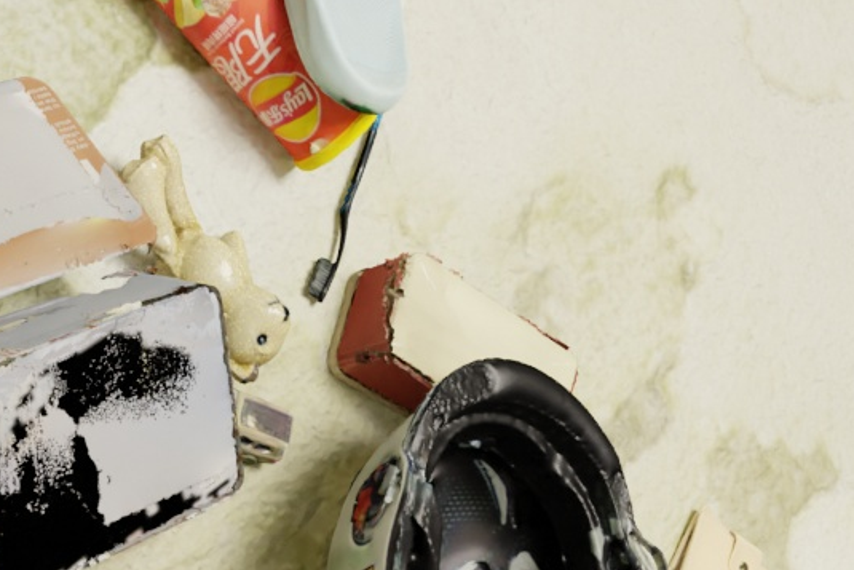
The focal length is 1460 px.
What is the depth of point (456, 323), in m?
0.948
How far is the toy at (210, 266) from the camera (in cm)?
88.8
